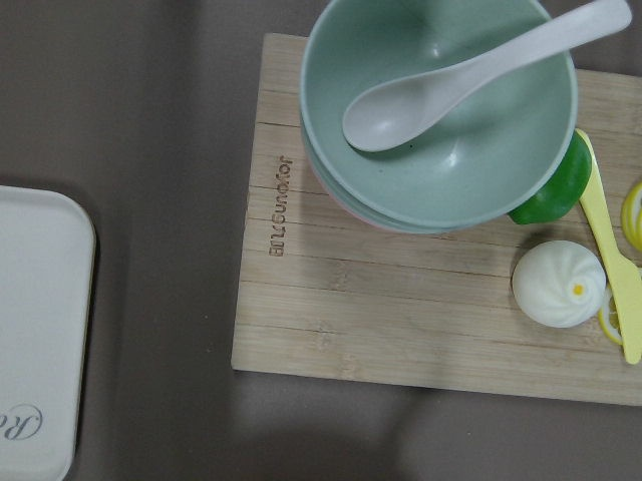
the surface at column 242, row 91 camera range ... 0.337 m
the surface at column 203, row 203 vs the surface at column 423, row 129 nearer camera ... the surface at column 423, row 129
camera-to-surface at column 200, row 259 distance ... 0.341 m
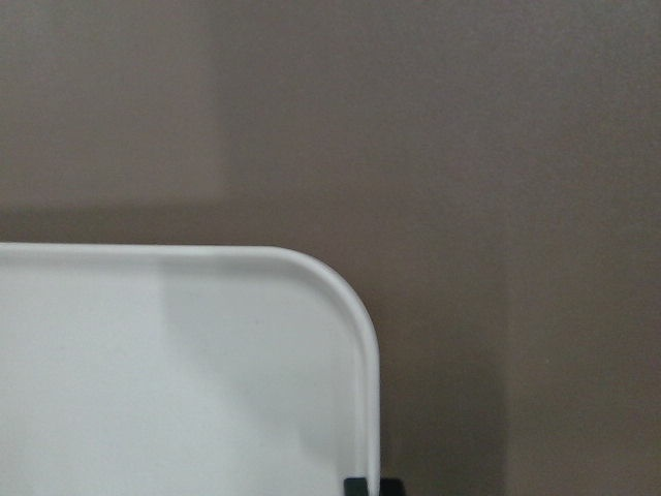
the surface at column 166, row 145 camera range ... 0.184 m
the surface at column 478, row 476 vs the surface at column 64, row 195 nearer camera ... the surface at column 478, row 476
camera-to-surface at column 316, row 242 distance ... 0.169 m
